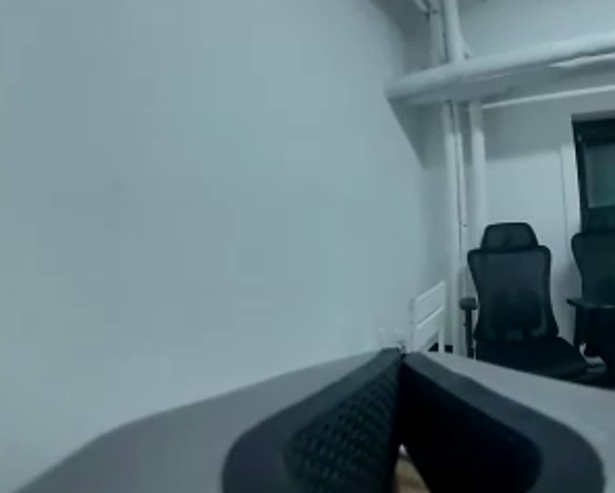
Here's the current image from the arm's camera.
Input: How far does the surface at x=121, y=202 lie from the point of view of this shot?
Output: about 0.918 meters
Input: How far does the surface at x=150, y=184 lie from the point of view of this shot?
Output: about 0.972 meters
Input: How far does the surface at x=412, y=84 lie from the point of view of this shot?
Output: about 1.772 meters
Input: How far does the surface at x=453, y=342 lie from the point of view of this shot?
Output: about 2.211 meters
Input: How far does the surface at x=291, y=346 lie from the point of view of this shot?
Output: about 1.393 meters
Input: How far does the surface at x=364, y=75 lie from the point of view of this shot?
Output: about 1.719 meters
